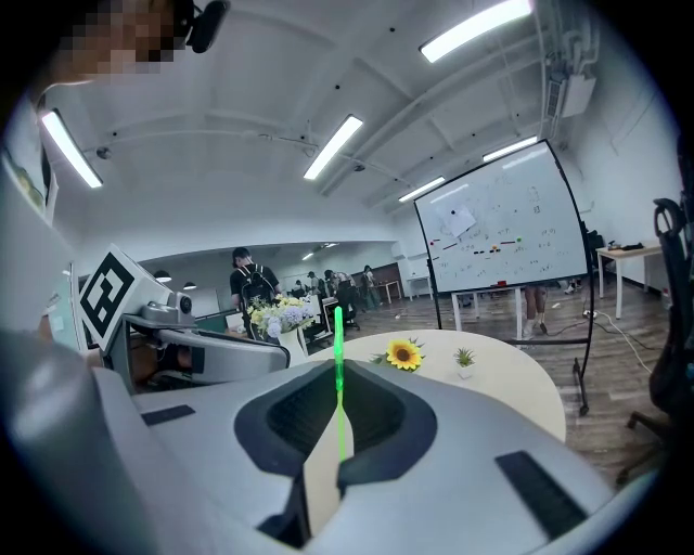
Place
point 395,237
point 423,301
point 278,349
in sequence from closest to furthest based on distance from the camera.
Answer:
point 278,349, point 423,301, point 395,237

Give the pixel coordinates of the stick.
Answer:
(337, 336)

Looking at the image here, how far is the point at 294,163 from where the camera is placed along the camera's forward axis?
2.63 meters

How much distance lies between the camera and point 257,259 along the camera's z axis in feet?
15.12

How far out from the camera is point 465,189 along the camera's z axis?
968 mm

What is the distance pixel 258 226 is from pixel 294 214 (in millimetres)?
779

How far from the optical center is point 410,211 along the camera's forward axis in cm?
455.6

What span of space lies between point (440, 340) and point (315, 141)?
3.22 metres

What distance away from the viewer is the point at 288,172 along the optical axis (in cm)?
285.5

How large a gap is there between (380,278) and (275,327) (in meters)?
4.75

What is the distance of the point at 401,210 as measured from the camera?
476.0cm

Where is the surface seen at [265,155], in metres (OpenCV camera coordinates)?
(-1.375, -2.154, 2.267)

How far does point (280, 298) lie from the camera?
0.63m

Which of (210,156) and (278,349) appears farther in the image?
(210,156)

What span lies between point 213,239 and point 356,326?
10.210ft

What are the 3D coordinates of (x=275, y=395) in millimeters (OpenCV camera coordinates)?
(-33, 56, 66)

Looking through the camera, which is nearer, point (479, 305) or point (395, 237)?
point (479, 305)

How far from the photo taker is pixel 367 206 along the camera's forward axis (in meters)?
4.36
